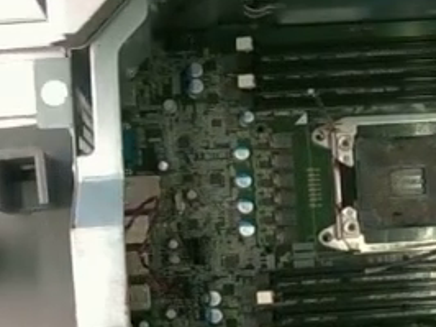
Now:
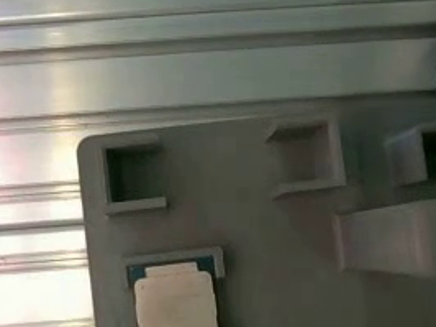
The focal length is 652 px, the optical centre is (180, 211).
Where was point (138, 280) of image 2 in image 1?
out of view
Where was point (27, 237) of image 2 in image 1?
out of view
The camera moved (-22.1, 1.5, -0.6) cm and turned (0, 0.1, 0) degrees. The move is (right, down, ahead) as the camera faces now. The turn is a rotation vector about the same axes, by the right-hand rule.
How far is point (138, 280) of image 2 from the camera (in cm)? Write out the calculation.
Match in image 1: out of view, so can't triangulate
Depth ≈ 35.6 cm
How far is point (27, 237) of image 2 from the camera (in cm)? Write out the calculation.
Match in image 1: out of view, so can't triangulate
Depth ≈ 37.3 cm
